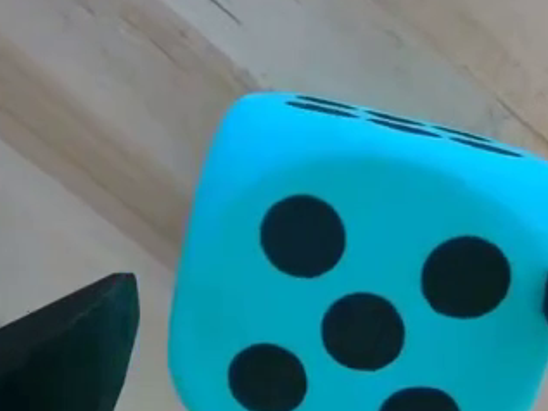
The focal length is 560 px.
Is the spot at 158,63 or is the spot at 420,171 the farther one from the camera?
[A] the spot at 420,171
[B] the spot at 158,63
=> [B]
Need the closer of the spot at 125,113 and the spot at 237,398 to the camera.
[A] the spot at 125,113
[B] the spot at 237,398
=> [B]
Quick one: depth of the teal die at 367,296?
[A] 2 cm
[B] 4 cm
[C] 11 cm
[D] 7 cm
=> [C]
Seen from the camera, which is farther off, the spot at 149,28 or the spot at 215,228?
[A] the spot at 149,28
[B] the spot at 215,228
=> [A]
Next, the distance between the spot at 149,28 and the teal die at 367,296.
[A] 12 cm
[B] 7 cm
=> [A]
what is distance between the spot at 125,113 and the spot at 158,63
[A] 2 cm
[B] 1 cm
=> [A]
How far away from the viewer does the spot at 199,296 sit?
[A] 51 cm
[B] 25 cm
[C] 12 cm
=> [C]
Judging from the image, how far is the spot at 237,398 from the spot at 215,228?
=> 4 cm
